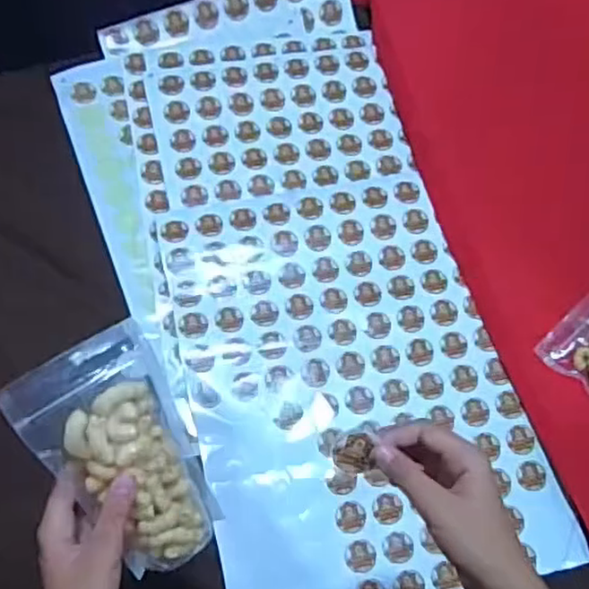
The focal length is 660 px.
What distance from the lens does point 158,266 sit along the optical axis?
0.730m

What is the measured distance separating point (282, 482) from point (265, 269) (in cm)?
23.6

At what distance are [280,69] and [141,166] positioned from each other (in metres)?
0.213

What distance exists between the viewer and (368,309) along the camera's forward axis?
0.729m

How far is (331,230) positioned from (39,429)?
0.440m

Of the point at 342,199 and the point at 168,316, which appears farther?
the point at 342,199

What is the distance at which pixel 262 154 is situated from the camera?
0.807 metres

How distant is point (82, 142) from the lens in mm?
800

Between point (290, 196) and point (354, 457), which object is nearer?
point (354, 457)

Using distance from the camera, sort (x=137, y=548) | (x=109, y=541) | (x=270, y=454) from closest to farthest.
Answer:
(x=109, y=541) < (x=137, y=548) < (x=270, y=454)

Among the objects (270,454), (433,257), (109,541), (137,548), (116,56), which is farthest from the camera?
(116,56)

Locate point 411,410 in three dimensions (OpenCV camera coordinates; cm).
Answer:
(12.2, 12.3, 68.2)

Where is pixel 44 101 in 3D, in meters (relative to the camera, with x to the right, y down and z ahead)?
(-0.291, -0.219, 0.811)

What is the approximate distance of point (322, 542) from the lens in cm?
62.6

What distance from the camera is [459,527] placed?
1.253ft

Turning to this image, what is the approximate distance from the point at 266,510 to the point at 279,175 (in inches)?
15.19

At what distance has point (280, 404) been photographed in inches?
27.01

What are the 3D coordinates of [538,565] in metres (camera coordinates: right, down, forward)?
(0.243, 0.270, 0.624)

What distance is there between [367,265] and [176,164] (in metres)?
0.252

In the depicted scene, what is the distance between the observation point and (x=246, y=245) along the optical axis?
74.8 cm

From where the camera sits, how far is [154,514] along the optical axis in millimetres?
436

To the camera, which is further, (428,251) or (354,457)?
(428,251)

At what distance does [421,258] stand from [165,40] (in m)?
0.413
